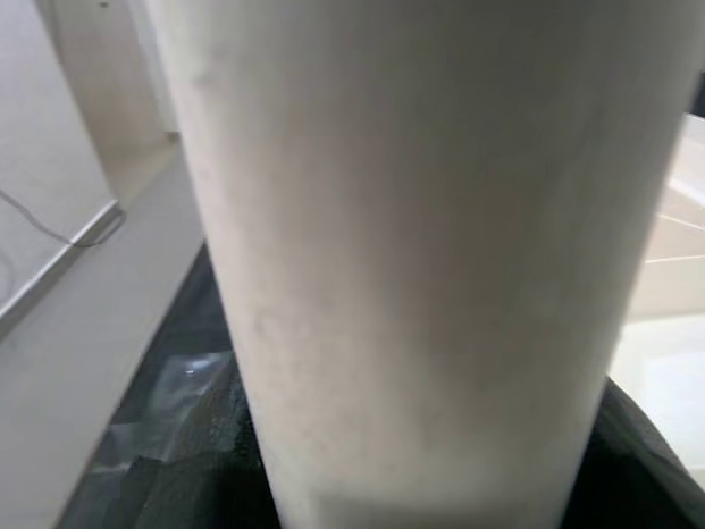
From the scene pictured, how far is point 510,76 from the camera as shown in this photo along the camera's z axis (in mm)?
45

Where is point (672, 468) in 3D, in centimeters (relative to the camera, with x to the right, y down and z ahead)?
(4.3, 2.8, 6.2)

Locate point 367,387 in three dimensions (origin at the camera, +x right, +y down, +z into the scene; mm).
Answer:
(2, 15, 58)

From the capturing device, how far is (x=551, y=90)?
0.150ft

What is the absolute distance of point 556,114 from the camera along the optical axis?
0.047 metres

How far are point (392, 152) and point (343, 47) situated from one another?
1.1 centimetres

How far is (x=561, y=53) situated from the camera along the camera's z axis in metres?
0.045

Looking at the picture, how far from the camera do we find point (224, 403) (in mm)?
66

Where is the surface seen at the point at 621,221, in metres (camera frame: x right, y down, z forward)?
(0.032, -0.005, 0.053)

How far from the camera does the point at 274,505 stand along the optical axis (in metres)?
0.064

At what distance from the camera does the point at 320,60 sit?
4.6 centimetres

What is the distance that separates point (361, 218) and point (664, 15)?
0.037m

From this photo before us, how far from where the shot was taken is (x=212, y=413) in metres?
0.065

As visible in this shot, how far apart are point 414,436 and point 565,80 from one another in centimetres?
4.5

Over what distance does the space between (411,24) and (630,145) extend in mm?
27

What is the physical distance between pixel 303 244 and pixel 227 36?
24mm

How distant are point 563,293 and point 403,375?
2.2cm

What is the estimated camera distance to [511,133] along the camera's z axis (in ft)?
0.156
